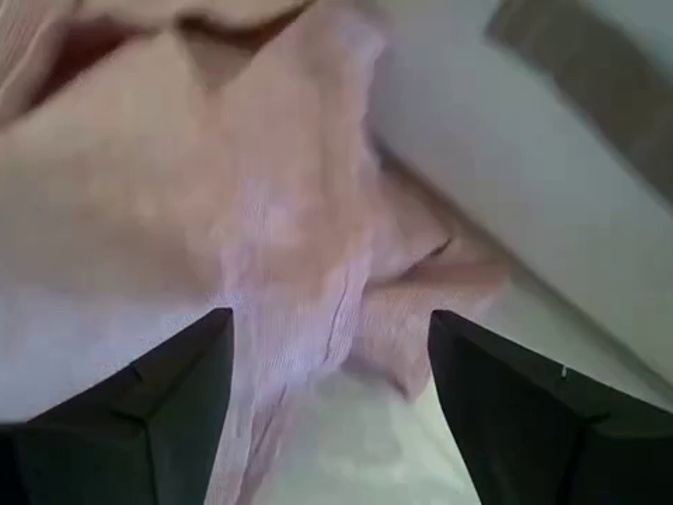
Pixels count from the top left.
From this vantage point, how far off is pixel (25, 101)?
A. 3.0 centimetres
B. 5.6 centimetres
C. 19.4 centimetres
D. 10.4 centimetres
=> D
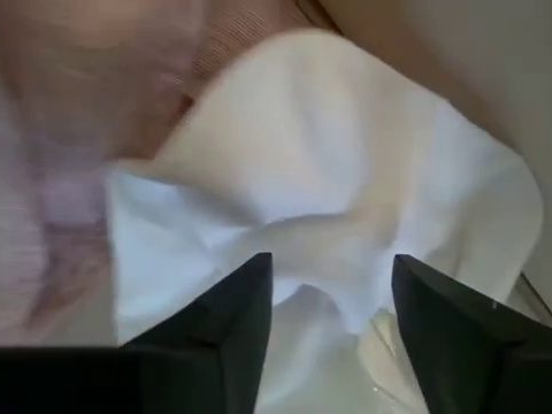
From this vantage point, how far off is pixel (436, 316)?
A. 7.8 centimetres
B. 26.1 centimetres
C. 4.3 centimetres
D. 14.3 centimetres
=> A
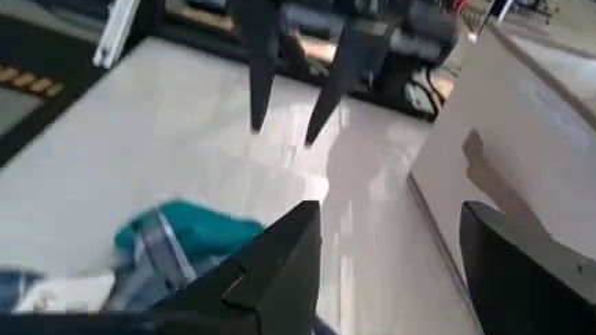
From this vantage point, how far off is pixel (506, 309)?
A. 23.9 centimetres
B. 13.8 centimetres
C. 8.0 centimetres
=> C
